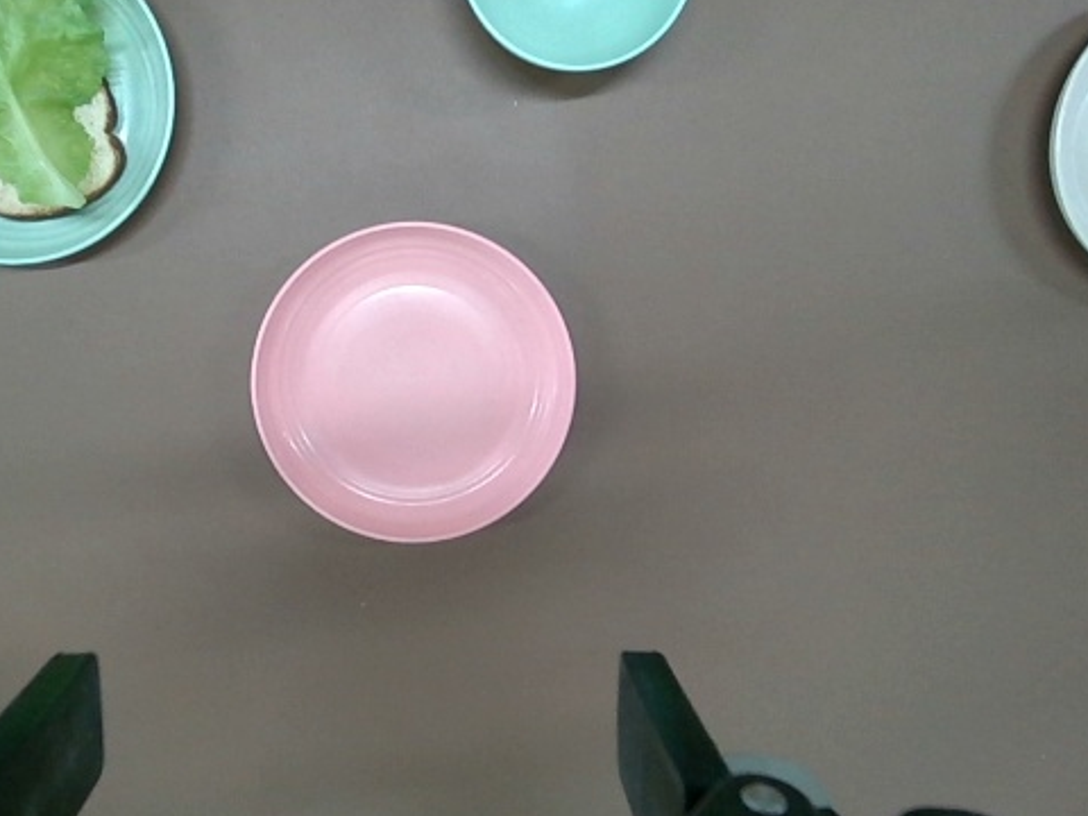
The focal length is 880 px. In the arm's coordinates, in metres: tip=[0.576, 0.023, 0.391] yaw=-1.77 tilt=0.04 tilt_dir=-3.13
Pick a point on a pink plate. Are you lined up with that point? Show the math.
Pink plate: pixel (413, 381)
Going straight down, the gripper lands at: (396, 360)
Offset right in the image: about 0.011 m
Offset up in the image: about -0.014 m
Image right, in the arm's axes = (cos(yaw), sin(yaw)) = (cos(-1.77), sin(-1.77)) = (-0.198, -0.980)
Image up, in the arm's axes = (-sin(yaw), cos(yaw)) = (0.980, -0.198)
Move = offset right * image right + offset up * image up = 0.011 * (-0.198, -0.980) + (-0.014) * (0.980, -0.198) = (-0.016, -0.008) m
Goal = tip + move = (0.576, 0.023) + (-0.016, -0.008) = (0.560, 0.015) m
Length of the move = sqrt((-0.016)^2 + (-0.008)^2) = 0.018 m
Lined up (within 0.02 m)? 0.018 < 0.02, so yes
